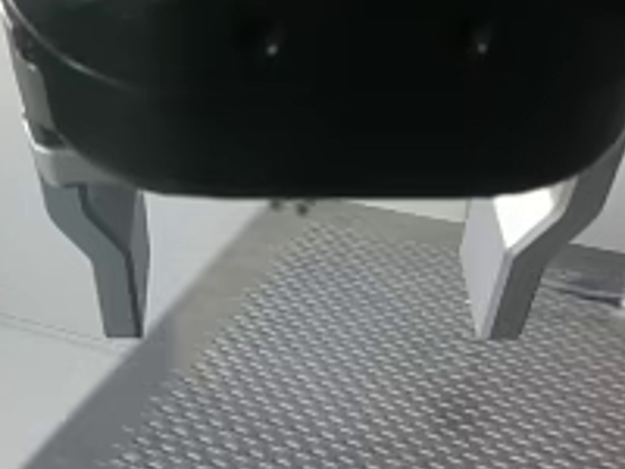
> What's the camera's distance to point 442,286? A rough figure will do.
Estimated at 0.89 metres.
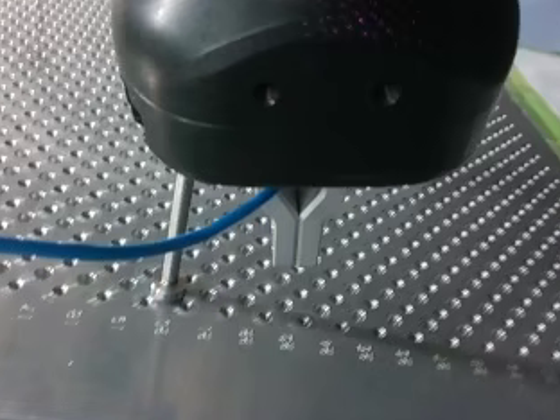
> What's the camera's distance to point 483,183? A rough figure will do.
Estimated at 0.44 metres.
